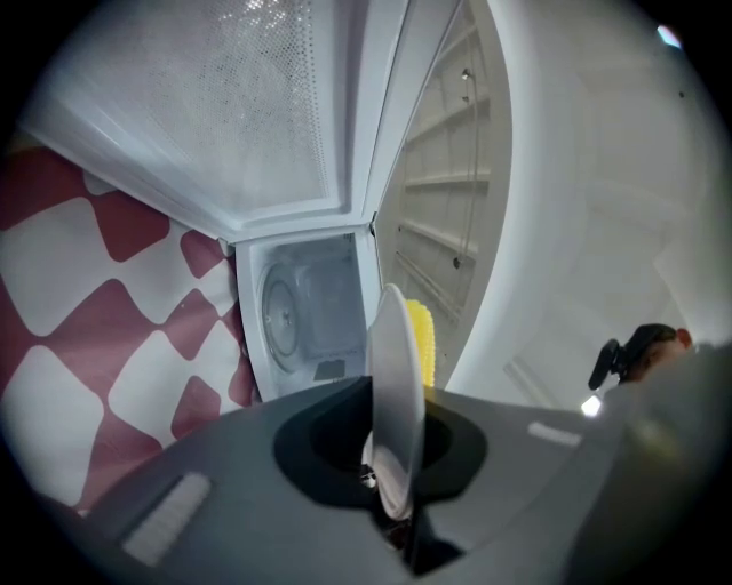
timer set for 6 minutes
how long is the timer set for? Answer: 6 minutes
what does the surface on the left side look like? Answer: it's covered with a dark red and white checked cloth.
Give me the range from the camera to the plate seen at x=397, y=378. Answer: About 8.9 centimetres
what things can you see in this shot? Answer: there's an open microwave, a light-coloured plate in the gripper, a yellow corn cob, a patterned cloth and part of a person.
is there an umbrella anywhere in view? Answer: no, there isn't one
Depth check: is point x=498, y=232 in front of point x=515, y=357 from the camera's point of view? Answer: Yep
Point x=389, y=226 is how far from the camera? Answer: About 523.4 centimetres
